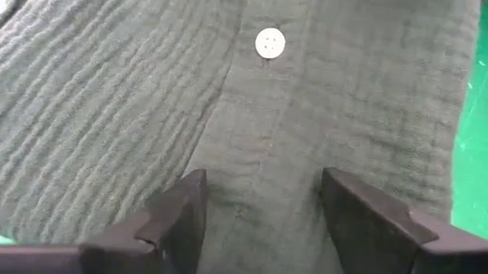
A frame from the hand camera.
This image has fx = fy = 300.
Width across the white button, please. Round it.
about 1 centimeter
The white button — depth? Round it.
about 12 centimeters
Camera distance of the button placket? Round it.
about 10 centimeters
